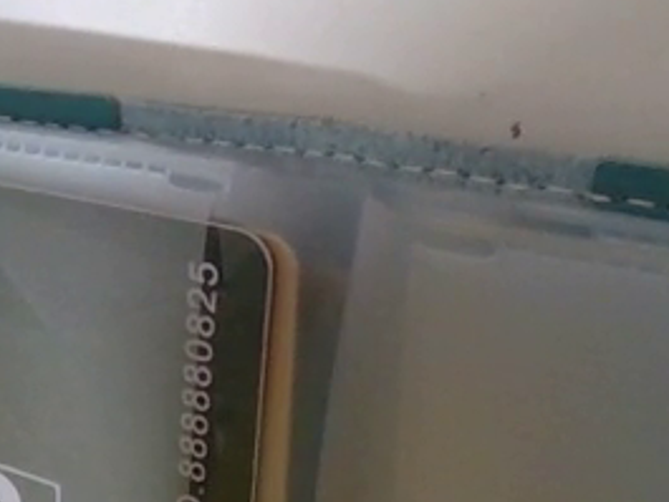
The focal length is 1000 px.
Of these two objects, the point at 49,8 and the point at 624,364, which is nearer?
the point at 624,364

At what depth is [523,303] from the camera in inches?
2.87

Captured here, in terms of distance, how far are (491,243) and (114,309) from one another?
0.105ft

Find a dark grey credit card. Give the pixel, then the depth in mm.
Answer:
[13, 361], 90 mm

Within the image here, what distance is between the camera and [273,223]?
0.079 meters

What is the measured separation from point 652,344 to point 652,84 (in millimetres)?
19

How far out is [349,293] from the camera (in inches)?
3.06

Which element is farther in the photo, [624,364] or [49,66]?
[49,66]

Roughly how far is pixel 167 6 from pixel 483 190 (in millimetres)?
36

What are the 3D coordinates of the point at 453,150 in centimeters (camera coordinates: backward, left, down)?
(-8.2, -0.9, -0.8)

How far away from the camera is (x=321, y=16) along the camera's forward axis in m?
0.086

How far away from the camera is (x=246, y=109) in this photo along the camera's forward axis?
9.1cm

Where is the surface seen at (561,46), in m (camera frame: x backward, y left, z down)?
(-0.078, -0.017, -0.015)

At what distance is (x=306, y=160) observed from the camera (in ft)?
0.269

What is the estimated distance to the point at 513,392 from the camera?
0.244 feet

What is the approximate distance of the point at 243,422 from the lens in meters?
0.081
